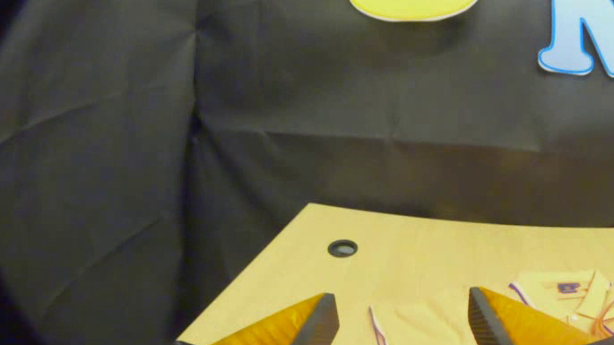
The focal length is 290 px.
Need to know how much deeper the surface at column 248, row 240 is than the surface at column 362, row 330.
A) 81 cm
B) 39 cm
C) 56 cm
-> C
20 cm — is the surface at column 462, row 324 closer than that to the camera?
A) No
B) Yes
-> A
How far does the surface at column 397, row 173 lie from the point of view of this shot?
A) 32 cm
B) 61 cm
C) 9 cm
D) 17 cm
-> B
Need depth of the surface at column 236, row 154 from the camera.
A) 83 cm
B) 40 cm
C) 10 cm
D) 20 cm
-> A
